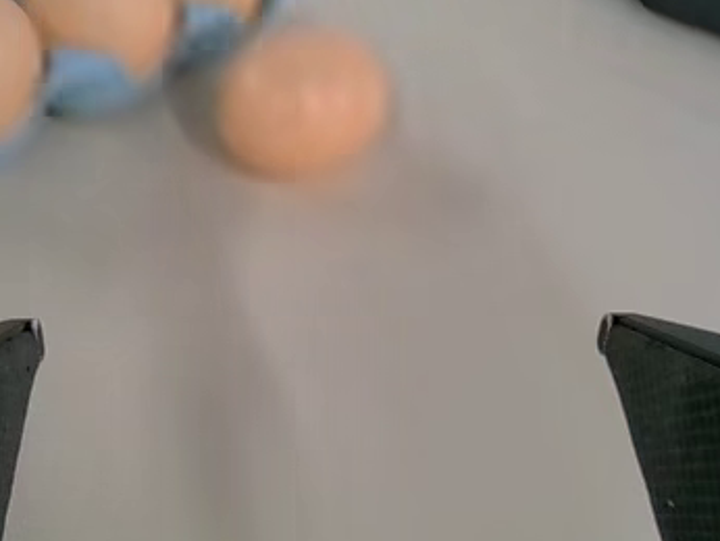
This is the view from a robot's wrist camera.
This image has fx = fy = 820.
Seen from the camera, the surface at 36,171 lies further off than the surface at 606,348 by about 0.118 meters.
The distance between the lens and the surface at 117,115 is 0.253 meters.
Going straight from the surface at 117,115 to the surface at 252,352 covers 0.104 meters.
The distance between the camera and the surface at 159,250 comes out to 0.212 meters.
When the surface at 252,352 and the surface at 121,115 are compared by distance to the camera, the closer is the surface at 252,352.
The depth of the surface at 246,186 is 0.240 meters.
